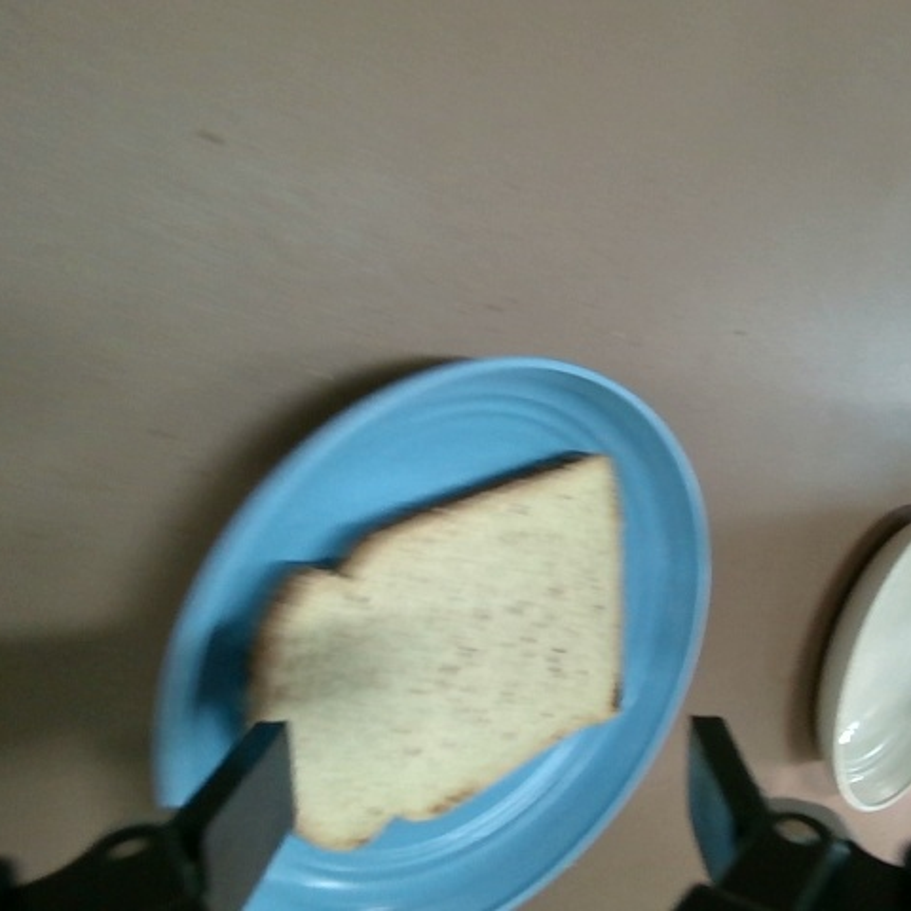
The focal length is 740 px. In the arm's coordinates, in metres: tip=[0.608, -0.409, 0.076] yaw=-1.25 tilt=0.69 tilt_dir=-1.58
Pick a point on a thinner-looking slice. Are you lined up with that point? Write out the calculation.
Thinner-looking slice: at (426, 665)
Spot straight below the gripper: (364, 628)
Gap right in the picture: about 0.019 m
Gap up in the picture: about -0.019 m
Picture right, in the arm's axes = (cos(yaw), sin(yaw)) = (cos(-1.25), sin(-1.25)) = (0.315, -0.949)
Picture up, in the arm's axes = (-sin(yaw), cos(yaw)) = (0.949, 0.315)
Move = gap right * picture right + gap up * picture up = 0.019 * (0.315, -0.949) + (-0.019) * (0.949, 0.315) = (-0.012, -0.024) m
Target = tip + move = (0.608, -0.409) + (-0.012, -0.024) = (0.596, -0.433) m
Distance to move = sqrt((-0.012)^2 + (-0.024)^2) = 0.027 m
Lined up (within 0.02 m)? 0.027 >= 0.02, so no
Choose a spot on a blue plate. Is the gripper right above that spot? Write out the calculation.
Blue plate: at (450, 427)
Spot straight below the gripper: (364, 628)
Gap right in the picture: about 0.039 m
Gap up in the picture: about 0.053 m
Picture right, in the arm's axes = (cos(yaw), sin(yaw)) = (cos(-1.25), sin(-1.25)) = (0.315, -0.949)
Picture up, in the arm's axes = (-sin(yaw), cos(yaw)) = (0.949, 0.315)
Move = gap right * picture right + gap up * picture up = 0.039 * (0.315, -0.949) + 0.053 * (0.949, 0.315) = (0.063, -0.020) m
Target = tip + move = (0.608, -0.409) + (0.063, -0.020) = (0.671, -0.429) m
Distance to move = sqrt(0.063^2 + (-0.020)^2) = 0.066 m
Lined up (within 0.02 m)? 0.066 >= 0.02, so no
